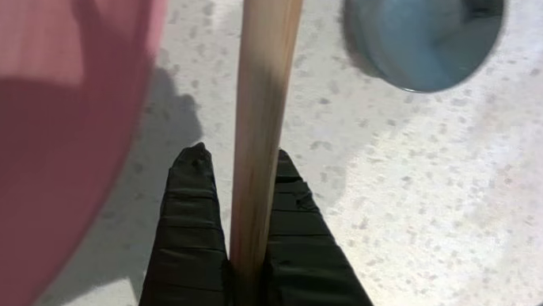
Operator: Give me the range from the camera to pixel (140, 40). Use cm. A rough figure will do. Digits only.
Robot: 11
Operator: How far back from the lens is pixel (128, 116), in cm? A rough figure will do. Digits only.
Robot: 11
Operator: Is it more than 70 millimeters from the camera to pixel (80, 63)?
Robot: Yes
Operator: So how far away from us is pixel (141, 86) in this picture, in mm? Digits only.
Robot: 110
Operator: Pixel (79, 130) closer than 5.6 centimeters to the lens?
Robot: No
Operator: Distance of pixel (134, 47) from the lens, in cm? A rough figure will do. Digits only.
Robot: 11
